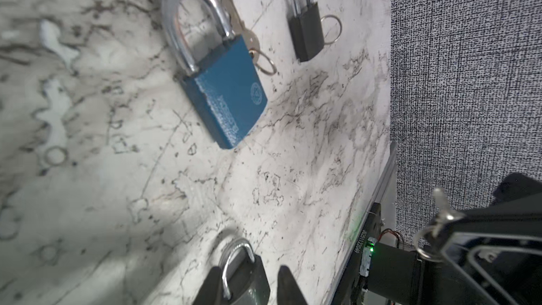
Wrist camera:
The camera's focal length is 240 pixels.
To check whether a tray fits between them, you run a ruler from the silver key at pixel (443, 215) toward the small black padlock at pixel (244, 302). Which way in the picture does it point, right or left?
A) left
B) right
A) left
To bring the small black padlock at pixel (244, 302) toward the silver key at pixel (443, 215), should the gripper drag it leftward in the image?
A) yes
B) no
B) no
